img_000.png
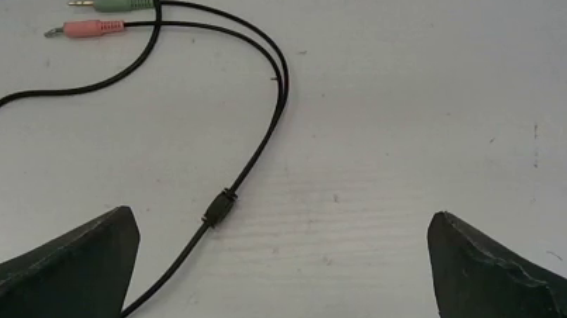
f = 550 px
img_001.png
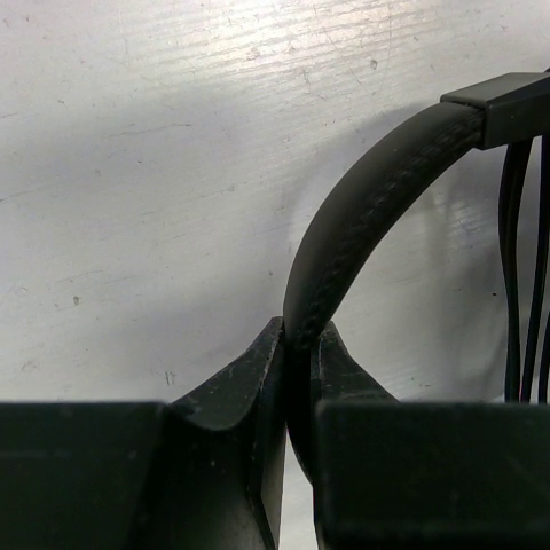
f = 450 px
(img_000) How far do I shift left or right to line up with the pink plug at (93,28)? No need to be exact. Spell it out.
left one hundred twelve millimetres
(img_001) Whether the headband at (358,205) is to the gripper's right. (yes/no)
yes
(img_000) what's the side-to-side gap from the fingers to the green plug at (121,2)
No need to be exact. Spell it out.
left ninety-seven millimetres
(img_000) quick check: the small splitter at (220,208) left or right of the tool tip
left
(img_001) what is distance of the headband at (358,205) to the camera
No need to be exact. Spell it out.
one hundred four millimetres
